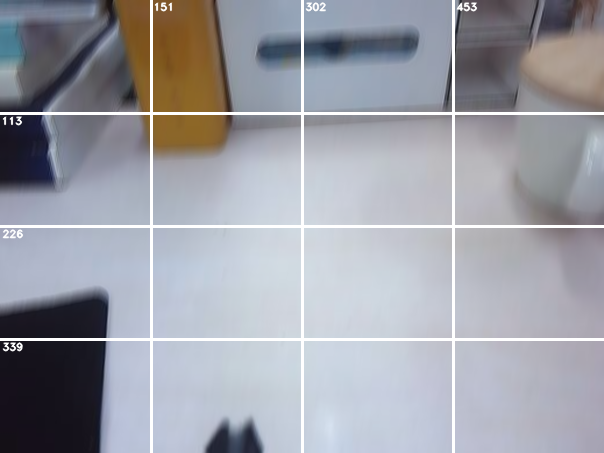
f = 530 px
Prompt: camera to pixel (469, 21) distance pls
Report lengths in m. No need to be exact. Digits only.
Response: 0.39

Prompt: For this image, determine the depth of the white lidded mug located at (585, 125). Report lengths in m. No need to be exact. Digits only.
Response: 0.27

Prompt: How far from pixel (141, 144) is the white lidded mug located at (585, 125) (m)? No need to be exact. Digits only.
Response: 0.30

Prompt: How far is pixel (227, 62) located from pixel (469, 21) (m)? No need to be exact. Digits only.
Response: 0.18

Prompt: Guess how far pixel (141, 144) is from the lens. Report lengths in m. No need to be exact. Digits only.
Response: 0.41

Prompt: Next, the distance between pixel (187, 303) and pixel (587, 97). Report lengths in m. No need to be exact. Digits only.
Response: 0.23

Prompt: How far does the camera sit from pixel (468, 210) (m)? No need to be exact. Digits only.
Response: 0.34

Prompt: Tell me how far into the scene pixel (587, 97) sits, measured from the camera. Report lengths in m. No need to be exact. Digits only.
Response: 0.27

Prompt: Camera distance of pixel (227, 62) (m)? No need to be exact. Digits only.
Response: 0.40

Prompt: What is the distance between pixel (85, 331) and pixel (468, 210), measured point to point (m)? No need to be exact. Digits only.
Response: 0.23

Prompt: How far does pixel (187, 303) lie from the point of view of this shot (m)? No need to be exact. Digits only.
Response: 0.28

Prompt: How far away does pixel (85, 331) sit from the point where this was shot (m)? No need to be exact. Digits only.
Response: 0.26

